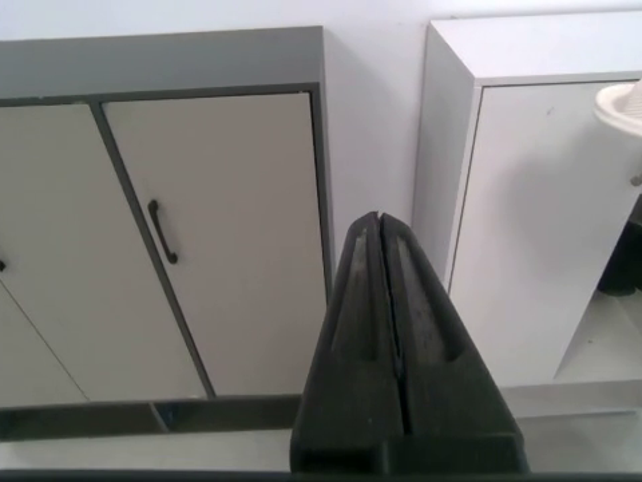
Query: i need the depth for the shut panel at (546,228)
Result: 61.4 centimetres.
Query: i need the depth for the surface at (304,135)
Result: 52.6 centimetres.
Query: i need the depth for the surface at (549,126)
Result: 51.6 centimetres.
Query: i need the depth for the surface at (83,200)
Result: 59.3 centimetres.
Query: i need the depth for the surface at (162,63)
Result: 58.0 centimetres.
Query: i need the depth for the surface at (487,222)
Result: 60.6 centimetres.
